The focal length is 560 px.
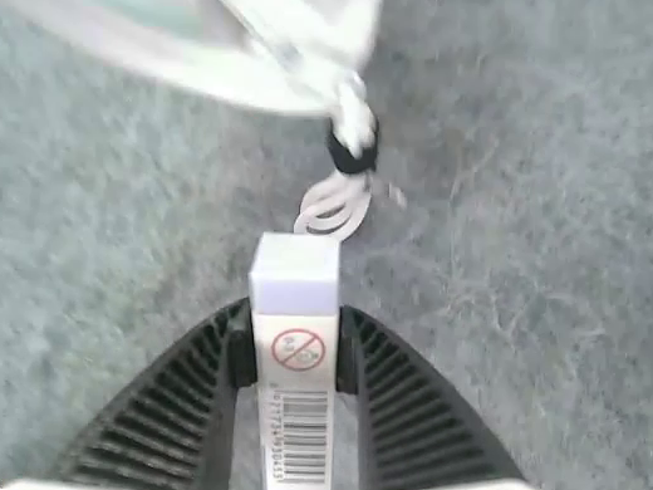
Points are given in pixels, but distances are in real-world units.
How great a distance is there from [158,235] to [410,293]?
0.143 meters

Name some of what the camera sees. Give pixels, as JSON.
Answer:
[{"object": "printed paper sleeve", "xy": [296, 397]}]

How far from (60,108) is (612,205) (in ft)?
1.056

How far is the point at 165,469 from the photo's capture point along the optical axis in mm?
85

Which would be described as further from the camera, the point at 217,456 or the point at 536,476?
the point at 536,476

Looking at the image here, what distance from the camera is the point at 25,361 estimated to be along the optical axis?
0.307 m

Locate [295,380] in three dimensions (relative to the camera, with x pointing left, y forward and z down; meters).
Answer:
(0.007, 0.126, 0.030)

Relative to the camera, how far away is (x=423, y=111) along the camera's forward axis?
0.329m

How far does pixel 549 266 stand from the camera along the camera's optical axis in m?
0.313

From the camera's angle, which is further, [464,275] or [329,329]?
[464,275]

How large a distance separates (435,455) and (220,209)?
0.812 feet

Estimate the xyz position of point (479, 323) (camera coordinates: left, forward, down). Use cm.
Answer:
(-8.3, 30.6, 4.2)

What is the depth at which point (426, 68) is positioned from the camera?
0.334m

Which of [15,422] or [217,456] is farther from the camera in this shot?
[15,422]

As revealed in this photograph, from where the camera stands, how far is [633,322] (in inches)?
12.13

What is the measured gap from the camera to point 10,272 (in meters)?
0.316

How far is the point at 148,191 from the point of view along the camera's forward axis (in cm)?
32.2

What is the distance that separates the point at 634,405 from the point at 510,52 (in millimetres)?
210
